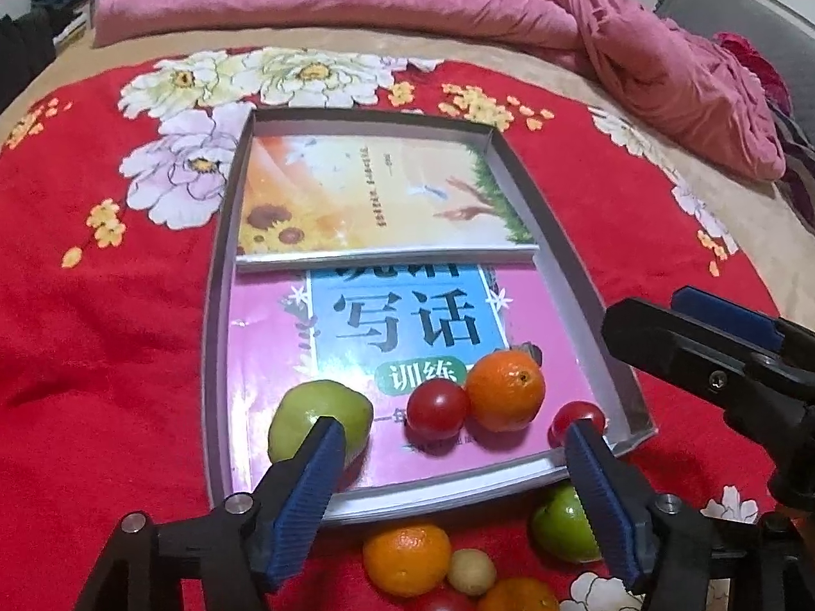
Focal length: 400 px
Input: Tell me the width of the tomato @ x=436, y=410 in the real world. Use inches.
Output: Something like 1.2 in.
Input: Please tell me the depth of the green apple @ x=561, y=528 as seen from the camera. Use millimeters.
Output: 170 mm from the camera.
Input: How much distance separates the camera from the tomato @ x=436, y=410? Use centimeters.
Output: About 18.1 cm from the camera.
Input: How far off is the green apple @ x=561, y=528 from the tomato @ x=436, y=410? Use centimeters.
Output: Best guess: 8.6 cm.
